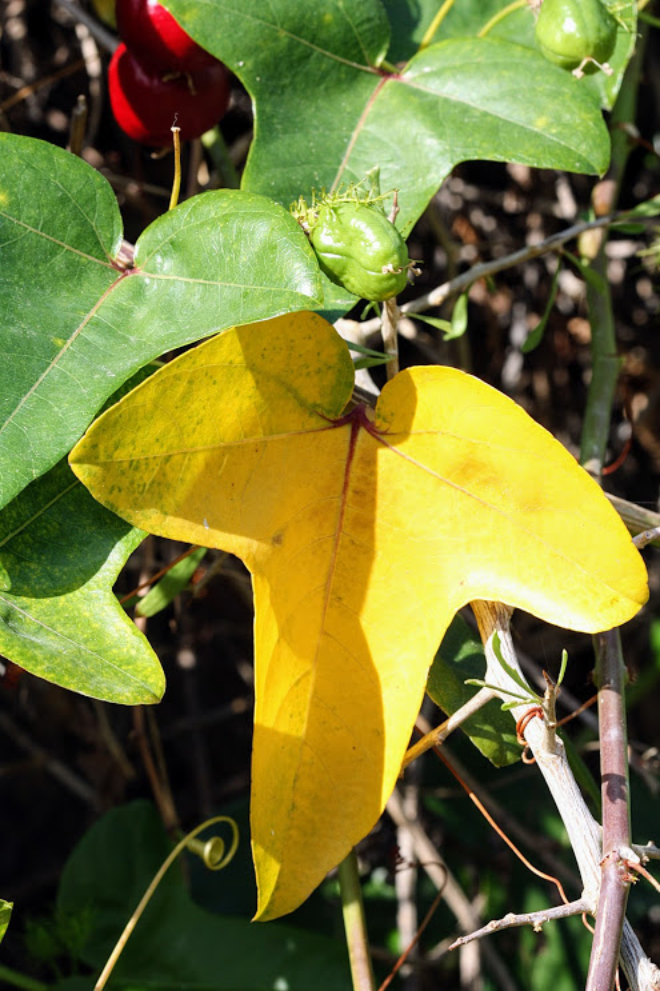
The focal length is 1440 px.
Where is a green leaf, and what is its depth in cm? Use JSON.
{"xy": [458, 694], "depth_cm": 22.0}
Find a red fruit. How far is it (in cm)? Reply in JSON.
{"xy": [166, 99], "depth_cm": 24.0}
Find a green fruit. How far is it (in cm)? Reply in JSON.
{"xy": [360, 250], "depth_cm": 18.4}
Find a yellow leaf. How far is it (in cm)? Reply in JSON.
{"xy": [354, 554], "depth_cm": 20.0}
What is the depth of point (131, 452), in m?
0.185
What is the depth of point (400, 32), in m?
0.243
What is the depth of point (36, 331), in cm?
19.2
